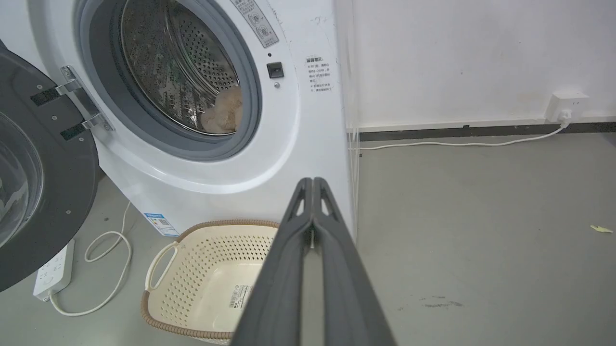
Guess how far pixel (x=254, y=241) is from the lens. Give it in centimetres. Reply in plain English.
It's roughly 59.8 cm from the lens.
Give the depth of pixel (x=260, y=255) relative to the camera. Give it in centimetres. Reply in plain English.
About 62.5 cm from the camera.
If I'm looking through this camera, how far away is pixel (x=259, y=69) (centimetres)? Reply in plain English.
Approximately 35.6 cm.
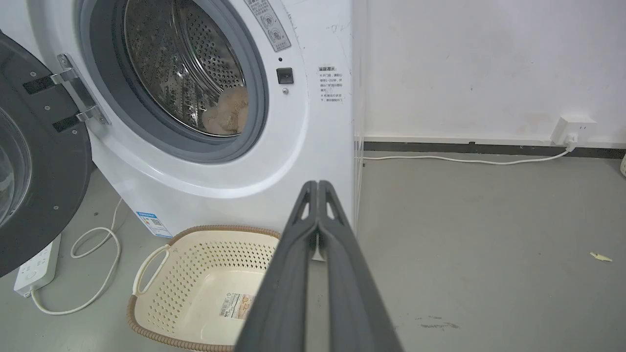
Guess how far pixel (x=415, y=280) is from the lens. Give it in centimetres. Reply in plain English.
It's roughly 57.0 cm from the lens.
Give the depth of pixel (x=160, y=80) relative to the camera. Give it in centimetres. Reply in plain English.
About 54.2 cm from the camera.
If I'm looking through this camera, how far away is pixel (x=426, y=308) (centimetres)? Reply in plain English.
Approximately 52.0 cm.
